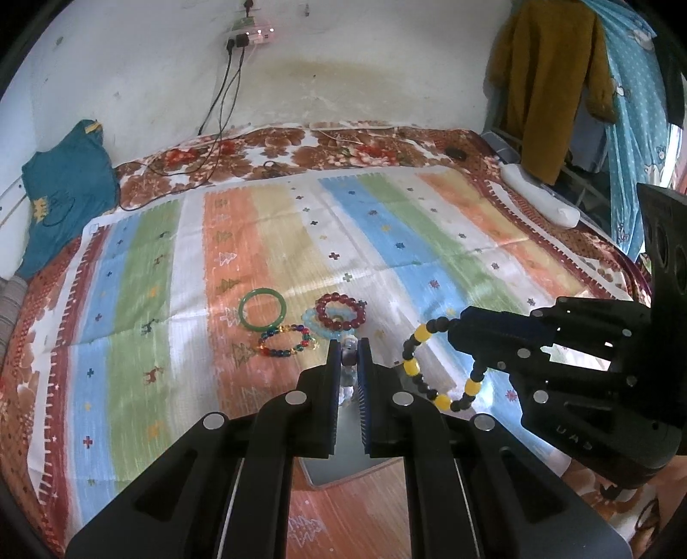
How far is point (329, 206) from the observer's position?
0.596 meters

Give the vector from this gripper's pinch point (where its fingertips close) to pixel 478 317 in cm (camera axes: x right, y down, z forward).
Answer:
(7.6, -1.5, 1.0)

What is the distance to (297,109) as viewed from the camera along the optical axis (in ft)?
2.720

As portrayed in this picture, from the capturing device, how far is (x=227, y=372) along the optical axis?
0.299m

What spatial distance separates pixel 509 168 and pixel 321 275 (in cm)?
99.8

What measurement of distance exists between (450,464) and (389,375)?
45 mm

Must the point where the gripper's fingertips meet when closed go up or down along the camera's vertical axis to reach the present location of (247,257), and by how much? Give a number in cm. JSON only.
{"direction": "up", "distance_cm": 8.2}

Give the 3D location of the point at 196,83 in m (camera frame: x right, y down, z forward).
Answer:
(-0.529, -0.696, 0.600)

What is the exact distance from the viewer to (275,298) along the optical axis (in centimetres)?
39.6

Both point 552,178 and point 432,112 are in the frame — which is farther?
point 432,112

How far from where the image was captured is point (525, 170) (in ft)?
2.807

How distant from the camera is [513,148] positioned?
975 millimetres

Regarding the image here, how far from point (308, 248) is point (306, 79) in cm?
74.0

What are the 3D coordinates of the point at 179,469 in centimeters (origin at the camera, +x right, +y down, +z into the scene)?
(-4.4, 4.8, 4.5)

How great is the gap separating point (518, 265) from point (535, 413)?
57.7 centimetres

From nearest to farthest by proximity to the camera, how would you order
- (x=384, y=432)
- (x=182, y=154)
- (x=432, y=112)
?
(x=384, y=432) < (x=182, y=154) < (x=432, y=112)

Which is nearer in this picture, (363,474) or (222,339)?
(363,474)

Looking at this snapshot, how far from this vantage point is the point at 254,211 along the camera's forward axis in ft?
1.813

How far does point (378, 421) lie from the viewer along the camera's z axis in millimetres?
71

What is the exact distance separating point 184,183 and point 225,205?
23.2 centimetres

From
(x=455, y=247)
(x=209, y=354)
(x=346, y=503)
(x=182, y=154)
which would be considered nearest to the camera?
(x=346, y=503)

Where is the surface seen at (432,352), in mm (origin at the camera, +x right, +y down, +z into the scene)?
(118, 97, 350)

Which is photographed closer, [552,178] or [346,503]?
[346,503]

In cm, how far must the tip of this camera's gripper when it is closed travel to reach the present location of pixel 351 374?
1.1

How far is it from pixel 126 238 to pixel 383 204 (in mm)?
647

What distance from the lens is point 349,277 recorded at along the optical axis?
1.441 ft

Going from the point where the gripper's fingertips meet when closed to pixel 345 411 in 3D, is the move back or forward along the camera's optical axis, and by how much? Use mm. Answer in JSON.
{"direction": "forward", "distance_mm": 146}
